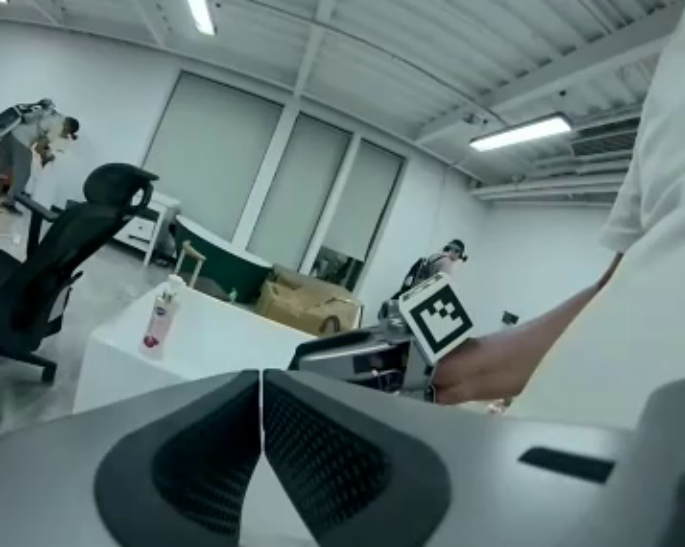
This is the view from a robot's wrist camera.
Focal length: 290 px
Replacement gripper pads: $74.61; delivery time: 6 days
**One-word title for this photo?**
Workspace

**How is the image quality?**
Slightly blurry, with a cool tint

**Please report the distance between the lens and the spot at pixel [488, 317]. (in m)**
It's 3.92 m away.

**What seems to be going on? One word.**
Demonstration

**Of the spot at pixel [426, 388] and the spot at pixel [294, 166], which lies nearer to the camera?**
The spot at pixel [426, 388] sits closer.

**Work out how much farther the spot at pixel [129, 14] lies from the camera than the bottle near [160, 317] does. (in m)**
Something like 1.39 m.

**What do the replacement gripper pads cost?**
The replacement gripper pads cost $74.61.

**Estimate the true distance between the spot at pixel [179, 152] and the bottle near [160, 317]. (in m)**
Looks like 3.34 m.

